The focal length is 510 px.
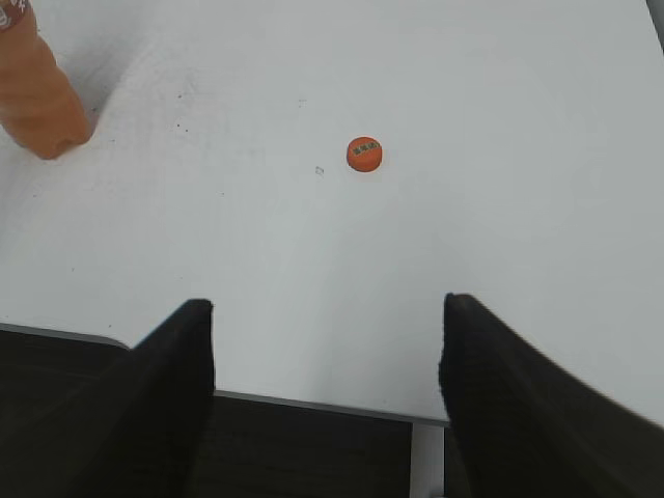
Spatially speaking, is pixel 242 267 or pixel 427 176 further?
pixel 427 176

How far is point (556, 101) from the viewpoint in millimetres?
462

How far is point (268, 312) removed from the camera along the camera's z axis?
34.9 cm

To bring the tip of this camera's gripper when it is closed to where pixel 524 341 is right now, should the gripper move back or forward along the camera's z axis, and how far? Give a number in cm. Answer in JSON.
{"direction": "back", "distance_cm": 2.5}

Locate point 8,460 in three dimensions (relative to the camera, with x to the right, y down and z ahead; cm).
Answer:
(-4.0, 2.8, 6.3)

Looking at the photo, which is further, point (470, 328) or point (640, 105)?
point (640, 105)

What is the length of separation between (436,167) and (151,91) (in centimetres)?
26.2

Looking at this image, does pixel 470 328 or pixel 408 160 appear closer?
pixel 470 328

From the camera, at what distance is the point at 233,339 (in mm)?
338

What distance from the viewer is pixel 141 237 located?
37.9 centimetres

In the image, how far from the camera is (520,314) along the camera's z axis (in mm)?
351

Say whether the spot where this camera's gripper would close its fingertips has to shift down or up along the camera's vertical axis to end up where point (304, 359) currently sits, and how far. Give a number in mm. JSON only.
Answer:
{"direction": "down", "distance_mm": 59}

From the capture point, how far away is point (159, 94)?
459 millimetres

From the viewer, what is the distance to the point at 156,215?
0.390 meters

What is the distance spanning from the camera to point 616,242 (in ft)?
1.257

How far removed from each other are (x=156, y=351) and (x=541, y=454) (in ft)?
0.213

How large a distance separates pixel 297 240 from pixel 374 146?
10.2cm

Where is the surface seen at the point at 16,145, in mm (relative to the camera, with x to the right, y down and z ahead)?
(-263, -70, 424)

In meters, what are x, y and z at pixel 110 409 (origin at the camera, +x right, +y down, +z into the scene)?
(-0.033, 0.026, 0.075)

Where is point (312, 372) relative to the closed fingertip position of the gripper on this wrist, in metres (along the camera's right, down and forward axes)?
(-0.013, 0.066, 0.206)

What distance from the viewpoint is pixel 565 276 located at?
0.368 meters

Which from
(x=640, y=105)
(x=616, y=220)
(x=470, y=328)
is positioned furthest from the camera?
(x=640, y=105)

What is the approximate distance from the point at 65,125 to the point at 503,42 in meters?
0.404

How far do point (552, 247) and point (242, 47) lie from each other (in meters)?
0.336

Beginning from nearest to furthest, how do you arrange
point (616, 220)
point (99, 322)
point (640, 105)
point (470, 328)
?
point (470, 328) < point (99, 322) < point (616, 220) < point (640, 105)

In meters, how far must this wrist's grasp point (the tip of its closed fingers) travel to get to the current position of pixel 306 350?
0.222

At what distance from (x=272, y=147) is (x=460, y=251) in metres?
0.176
